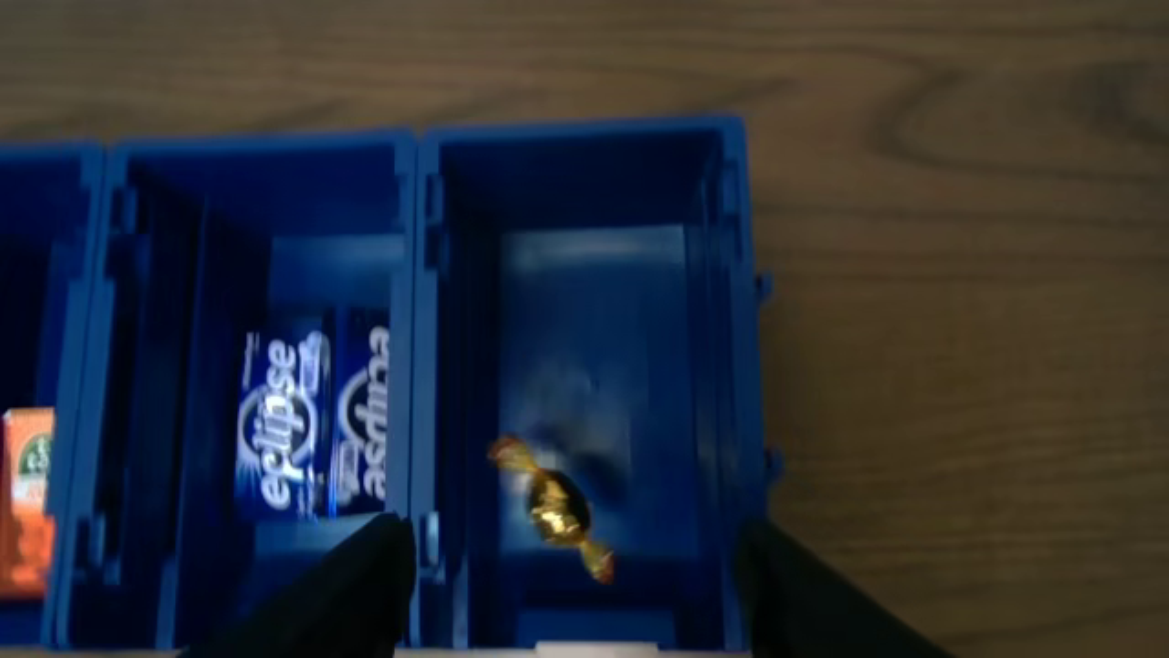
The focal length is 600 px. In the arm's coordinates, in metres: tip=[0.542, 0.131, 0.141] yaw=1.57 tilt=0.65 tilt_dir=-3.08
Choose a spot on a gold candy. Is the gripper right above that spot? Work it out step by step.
Gold candy: at (556, 507)
Where the gripper would land: (600, 466)
Offset right in the image: about -0.014 m
Offset up in the image: about -0.012 m
Image right, in the arm's axes = (cos(yaw), sin(yaw)) = (cos(1.57), sin(1.57)) = (0.001, 1.000)
Image up, in the arm's axes = (-sin(yaw), cos(yaw)) = (-1.000, 0.001)
Move = offset right * image right + offset up * image up = -0.014 * (0.001, 1.000) + (-0.012) * (-1.000, 0.001) = (0.012, -0.014) m
Target = tip + move = (0.542, 0.131) + (0.012, -0.014) = (0.554, 0.117) m
Length of the move = sqrt(0.012^2 + (-0.014)^2) = 0.018 m
Lined up (within 0.02 m)? 0.018 < 0.02, so yes
